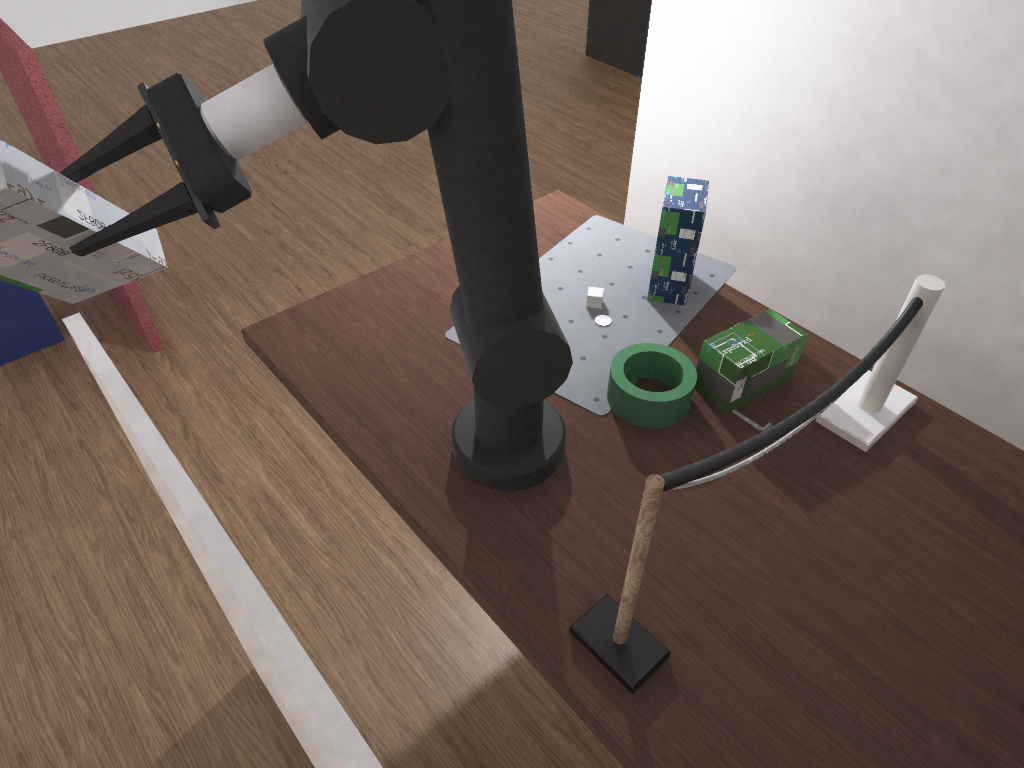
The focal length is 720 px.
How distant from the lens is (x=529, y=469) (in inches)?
31.98

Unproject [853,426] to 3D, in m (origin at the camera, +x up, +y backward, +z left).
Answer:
(-0.052, -0.887, -0.421)

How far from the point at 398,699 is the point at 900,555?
1081 mm

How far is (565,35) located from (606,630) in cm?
437.2

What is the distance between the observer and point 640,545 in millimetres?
568

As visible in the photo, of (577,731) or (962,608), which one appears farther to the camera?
(577,731)

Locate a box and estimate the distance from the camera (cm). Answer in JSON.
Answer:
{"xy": [678, 239], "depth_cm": 100.8}

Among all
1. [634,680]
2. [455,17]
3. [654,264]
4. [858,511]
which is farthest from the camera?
[654,264]

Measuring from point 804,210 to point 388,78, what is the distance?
2.968 feet

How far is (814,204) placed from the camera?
1.19 metres

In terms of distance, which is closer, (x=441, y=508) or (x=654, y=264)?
(x=441, y=508)

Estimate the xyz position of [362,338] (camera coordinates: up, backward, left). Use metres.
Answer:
(0.065, -1.027, 0.214)

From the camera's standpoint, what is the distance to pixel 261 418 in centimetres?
206.7

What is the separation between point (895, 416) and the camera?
2.950 feet

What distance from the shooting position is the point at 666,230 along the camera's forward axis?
1003 mm

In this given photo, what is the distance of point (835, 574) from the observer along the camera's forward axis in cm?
75.5

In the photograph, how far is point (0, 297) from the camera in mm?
2115

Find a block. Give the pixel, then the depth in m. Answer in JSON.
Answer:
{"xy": [595, 297], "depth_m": 1.062}

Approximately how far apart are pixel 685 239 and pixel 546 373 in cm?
39.7
